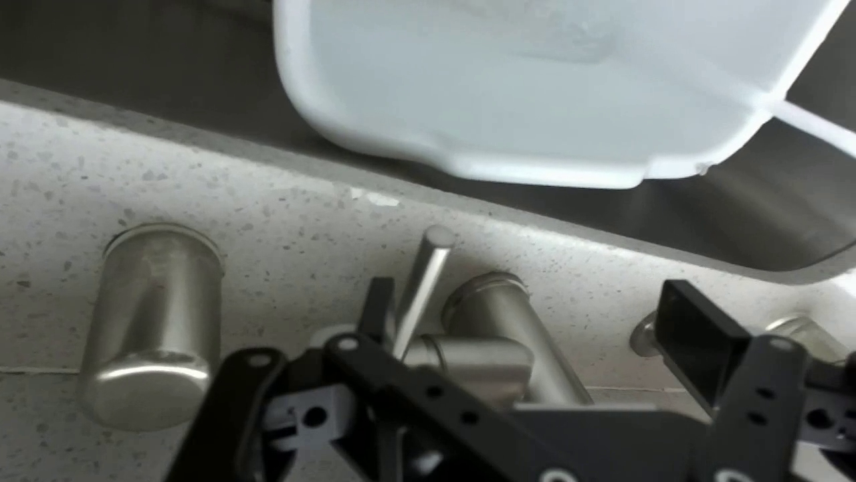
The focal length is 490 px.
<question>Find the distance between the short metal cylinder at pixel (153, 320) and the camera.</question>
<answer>approximately 16.6 centimetres</answer>
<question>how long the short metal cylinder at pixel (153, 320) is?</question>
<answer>approximately 7.8 centimetres</answer>
